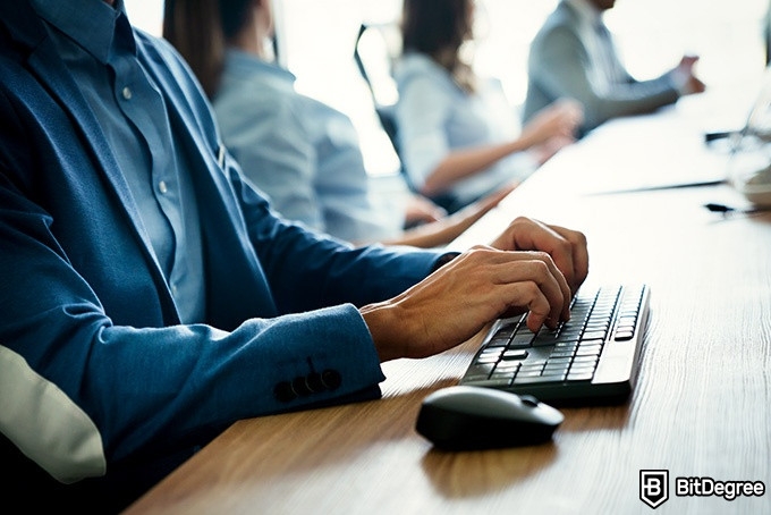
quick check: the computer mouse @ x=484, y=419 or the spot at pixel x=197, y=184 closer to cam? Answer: the computer mouse @ x=484, y=419
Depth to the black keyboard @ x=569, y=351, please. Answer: 145.1 cm
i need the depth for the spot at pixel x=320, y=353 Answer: 143.5 cm
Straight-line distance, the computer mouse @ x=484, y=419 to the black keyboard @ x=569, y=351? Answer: 20.6 cm
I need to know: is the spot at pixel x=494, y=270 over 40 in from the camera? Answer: yes
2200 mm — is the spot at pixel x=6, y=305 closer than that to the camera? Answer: yes
